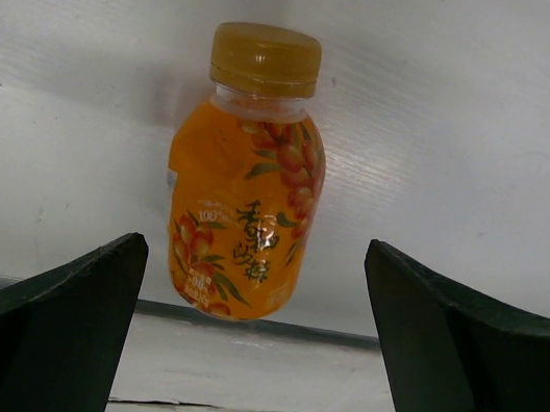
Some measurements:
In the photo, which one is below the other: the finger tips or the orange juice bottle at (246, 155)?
The finger tips appear below the orange juice bottle at (246, 155) in the photo.
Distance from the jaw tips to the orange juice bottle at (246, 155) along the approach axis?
The orange juice bottle at (246, 155): 2.1 cm.
